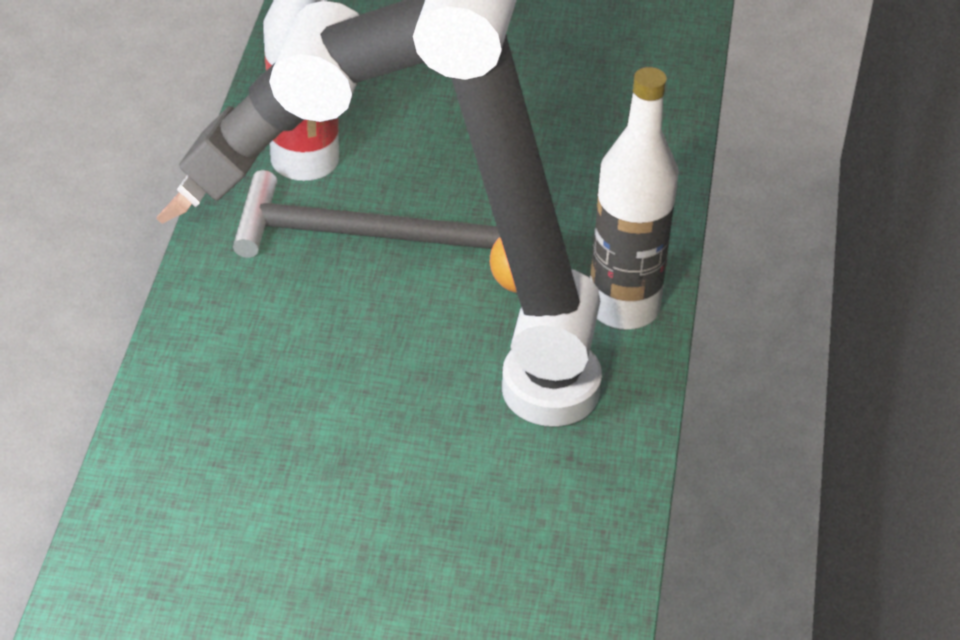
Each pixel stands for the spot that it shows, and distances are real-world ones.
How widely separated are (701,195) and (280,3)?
51.1cm

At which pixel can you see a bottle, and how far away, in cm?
(635, 212), 202.0 cm

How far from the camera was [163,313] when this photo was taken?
213.0 cm

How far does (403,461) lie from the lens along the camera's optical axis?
200.0 centimetres

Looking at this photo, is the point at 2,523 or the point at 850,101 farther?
the point at 850,101

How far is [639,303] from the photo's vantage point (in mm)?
2111

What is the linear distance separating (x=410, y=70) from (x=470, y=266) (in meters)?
0.34

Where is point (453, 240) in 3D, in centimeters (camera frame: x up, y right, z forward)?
(8.5, -2.8, 220.0)

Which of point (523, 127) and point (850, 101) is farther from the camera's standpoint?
point (850, 101)

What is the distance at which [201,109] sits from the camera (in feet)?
11.53

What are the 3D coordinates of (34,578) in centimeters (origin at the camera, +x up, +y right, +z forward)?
(-35.2, -60.6, 280.9)

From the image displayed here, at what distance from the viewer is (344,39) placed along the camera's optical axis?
5.962ft

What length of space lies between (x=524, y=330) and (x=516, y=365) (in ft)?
0.31

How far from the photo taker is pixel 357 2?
8.239 ft

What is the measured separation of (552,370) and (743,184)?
1.50 m

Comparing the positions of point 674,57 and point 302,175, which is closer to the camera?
point 302,175

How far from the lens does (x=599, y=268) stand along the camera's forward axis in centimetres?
209.8

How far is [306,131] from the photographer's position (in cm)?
223.2
